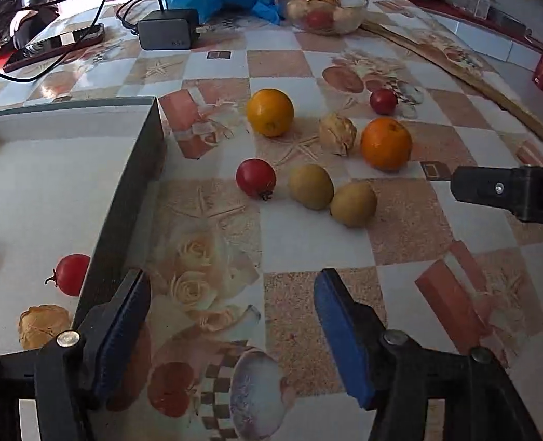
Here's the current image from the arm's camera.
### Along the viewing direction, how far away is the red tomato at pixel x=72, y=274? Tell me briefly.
Roughly 13.2 cm.

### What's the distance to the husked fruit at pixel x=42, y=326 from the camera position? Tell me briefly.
Depth: 11.2 cm.

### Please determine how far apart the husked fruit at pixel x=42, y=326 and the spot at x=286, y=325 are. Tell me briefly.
roughly 11.6 cm

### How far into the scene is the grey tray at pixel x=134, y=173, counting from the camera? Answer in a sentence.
Its depth is about 16.7 cm.

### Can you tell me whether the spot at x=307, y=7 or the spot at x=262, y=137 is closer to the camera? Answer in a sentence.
The spot at x=262, y=137 is nearer.

